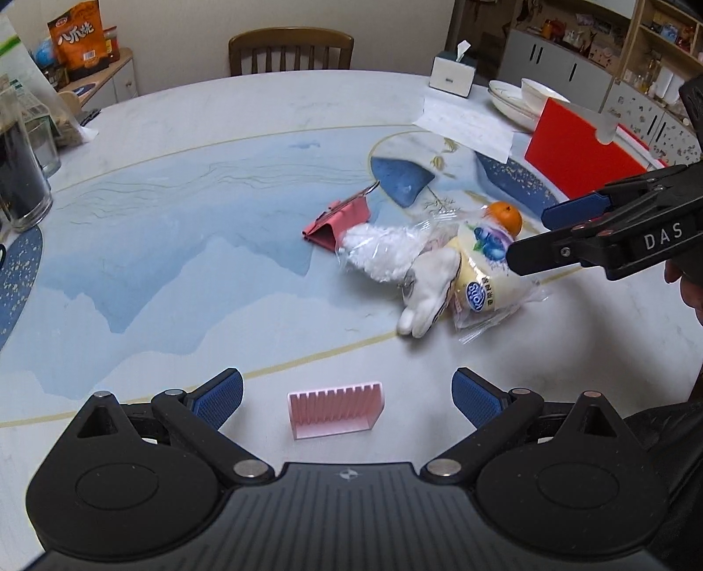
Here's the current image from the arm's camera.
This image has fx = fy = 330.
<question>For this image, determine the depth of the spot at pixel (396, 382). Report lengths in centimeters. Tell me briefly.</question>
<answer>Roughly 18.5 centimeters from the viewpoint.</answer>
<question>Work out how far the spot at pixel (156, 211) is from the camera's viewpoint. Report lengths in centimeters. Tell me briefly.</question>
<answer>Depth: 25.7 centimeters.</answer>
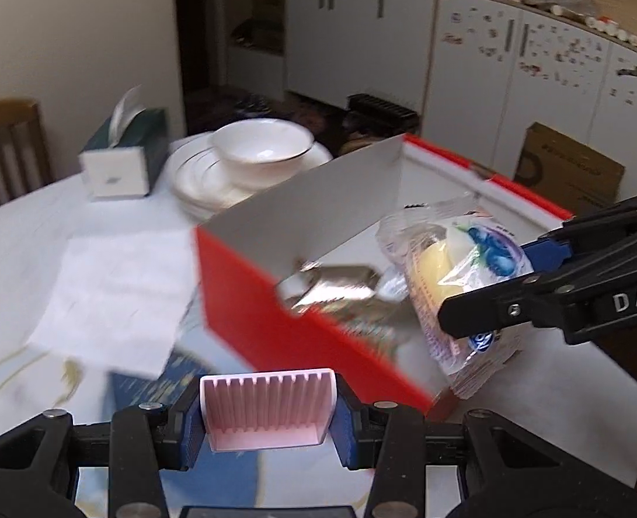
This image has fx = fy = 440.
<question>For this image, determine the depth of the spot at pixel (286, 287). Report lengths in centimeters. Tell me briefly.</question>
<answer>Roughly 41.9 centimeters from the viewpoint.</answer>
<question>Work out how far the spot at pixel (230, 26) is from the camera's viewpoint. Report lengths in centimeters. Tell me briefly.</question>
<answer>Depth: 278.3 centimeters.</answer>
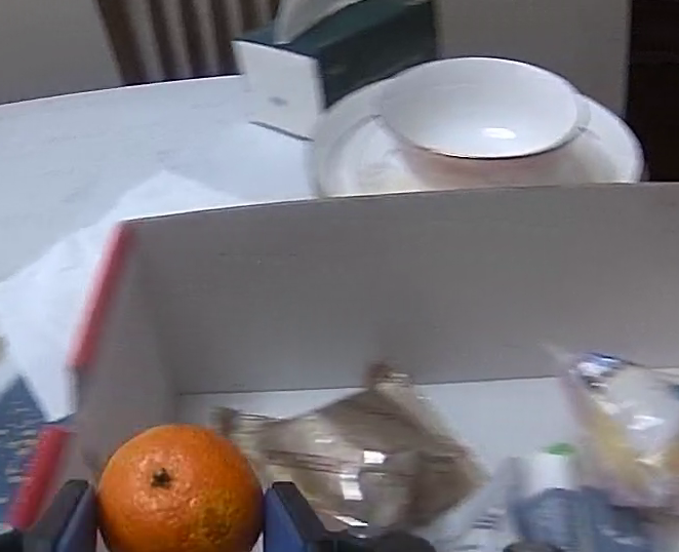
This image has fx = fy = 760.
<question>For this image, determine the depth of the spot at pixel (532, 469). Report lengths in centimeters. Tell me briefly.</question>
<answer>Roughly 26.4 centimeters from the viewpoint.</answer>
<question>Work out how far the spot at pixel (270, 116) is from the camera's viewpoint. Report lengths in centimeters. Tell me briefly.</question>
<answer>Depth: 58.5 centimeters.</answer>
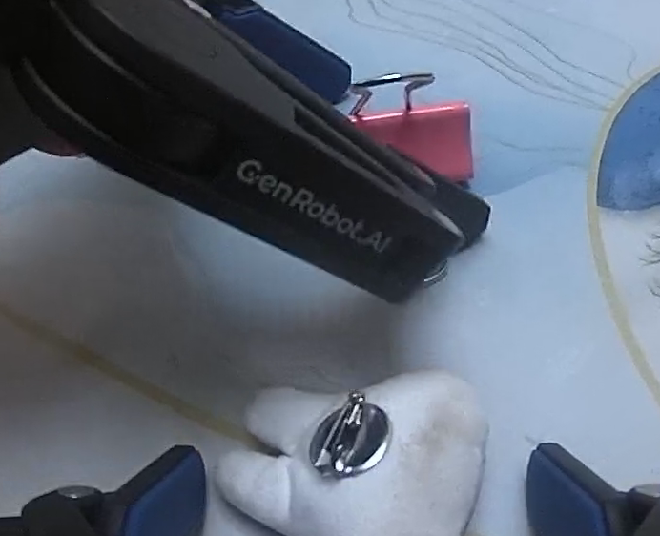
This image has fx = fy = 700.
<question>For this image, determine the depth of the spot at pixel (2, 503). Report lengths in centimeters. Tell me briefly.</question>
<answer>Roughly 16.6 centimeters from the viewpoint.</answer>
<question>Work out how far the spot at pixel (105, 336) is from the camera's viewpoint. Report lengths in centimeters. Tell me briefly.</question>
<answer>Depth: 19.7 centimeters.</answer>
